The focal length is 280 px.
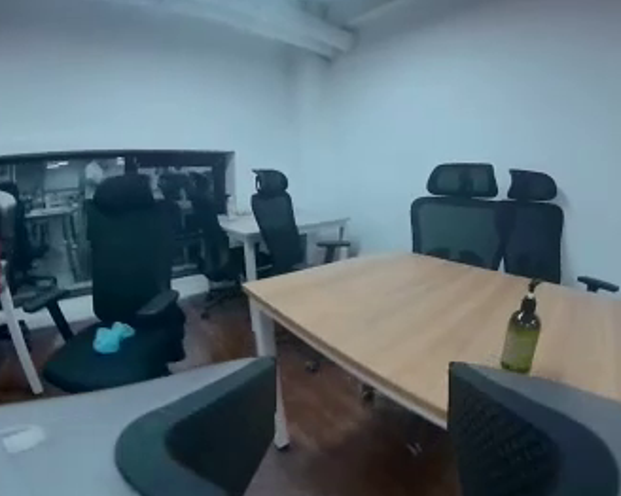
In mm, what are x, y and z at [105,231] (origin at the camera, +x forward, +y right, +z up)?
(961, -748, 51)

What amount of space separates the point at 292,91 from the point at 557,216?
88.16 inches

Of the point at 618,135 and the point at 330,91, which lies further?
the point at 330,91

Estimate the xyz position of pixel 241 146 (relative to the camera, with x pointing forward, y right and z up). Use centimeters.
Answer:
(222.6, -56.8, 80.0)

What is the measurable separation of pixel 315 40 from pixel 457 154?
1395 millimetres

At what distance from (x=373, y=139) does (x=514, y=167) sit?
3.250 ft

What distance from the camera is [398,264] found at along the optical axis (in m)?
0.96

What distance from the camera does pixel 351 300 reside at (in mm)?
682

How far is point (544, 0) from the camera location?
30.36 inches

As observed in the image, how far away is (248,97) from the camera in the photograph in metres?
2.16

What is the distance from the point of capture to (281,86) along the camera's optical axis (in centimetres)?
226.5

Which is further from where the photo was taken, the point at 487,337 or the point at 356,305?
the point at 356,305

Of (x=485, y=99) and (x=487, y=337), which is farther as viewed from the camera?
(x=485, y=99)

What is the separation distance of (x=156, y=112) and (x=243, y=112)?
65.7 centimetres

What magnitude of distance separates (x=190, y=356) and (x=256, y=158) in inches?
61.69

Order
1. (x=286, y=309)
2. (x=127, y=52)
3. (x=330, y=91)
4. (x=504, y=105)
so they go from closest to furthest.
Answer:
(x=286, y=309)
(x=504, y=105)
(x=127, y=52)
(x=330, y=91)

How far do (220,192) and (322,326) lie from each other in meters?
1.97

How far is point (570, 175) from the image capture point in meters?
0.91

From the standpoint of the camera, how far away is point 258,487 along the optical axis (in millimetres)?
736

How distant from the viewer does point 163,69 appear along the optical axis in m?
1.80

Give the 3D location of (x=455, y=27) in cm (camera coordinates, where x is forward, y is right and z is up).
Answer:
(119.9, 75.6, 124.2)

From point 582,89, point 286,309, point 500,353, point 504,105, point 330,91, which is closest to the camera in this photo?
point 500,353

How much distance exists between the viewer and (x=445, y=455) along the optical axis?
76.7 cm
